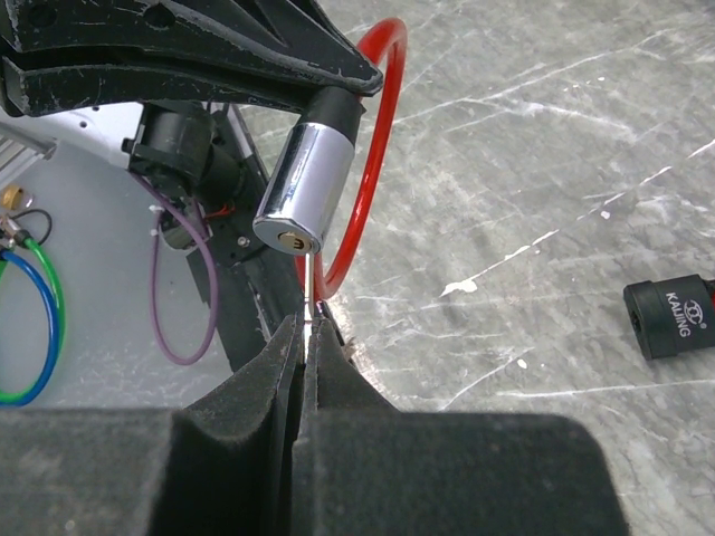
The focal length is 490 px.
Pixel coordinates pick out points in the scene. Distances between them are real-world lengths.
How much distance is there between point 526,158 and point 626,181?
0.083 m

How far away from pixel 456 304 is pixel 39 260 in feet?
1.885

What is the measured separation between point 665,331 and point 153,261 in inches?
20.46

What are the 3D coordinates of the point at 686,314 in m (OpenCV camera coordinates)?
(0.234, 0.033, 0.358)

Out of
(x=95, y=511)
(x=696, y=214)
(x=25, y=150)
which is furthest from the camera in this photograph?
(x=25, y=150)

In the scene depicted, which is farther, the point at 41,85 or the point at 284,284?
the point at 284,284

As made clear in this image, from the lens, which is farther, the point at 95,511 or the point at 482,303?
the point at 482,303

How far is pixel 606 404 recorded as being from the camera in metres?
0.385

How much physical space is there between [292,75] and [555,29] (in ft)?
1.313

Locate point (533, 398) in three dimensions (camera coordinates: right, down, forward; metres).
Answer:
(0.142, 0.106, 0.403)

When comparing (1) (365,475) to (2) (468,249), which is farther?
(2) (468,249)

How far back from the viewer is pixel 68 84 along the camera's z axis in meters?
0.152

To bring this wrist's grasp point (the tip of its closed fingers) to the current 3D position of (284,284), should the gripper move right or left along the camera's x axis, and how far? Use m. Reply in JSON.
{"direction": "left", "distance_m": 0.063}

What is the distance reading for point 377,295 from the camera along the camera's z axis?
1.549 ft

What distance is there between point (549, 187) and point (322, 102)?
12.71 inches

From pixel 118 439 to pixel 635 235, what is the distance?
447mm

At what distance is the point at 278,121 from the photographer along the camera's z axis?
56.5cm

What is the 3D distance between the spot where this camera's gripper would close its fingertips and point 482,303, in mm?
313

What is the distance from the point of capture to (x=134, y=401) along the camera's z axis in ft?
1.775

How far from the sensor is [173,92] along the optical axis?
0.173 m

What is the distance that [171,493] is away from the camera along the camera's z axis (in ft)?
0.108

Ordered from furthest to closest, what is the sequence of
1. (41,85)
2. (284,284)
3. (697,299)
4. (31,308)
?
(31,308) > (284,284) > (697,299) > (41,85)

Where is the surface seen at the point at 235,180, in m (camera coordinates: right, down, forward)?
(-0.138, -0.099, 0.537)

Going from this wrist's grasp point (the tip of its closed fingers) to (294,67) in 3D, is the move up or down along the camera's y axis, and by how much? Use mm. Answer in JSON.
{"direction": "up", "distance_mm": 89}

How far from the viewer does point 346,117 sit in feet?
0.566

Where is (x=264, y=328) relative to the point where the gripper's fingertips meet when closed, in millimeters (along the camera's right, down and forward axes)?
(-82, 45, 352)

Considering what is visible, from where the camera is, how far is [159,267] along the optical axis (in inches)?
22.56
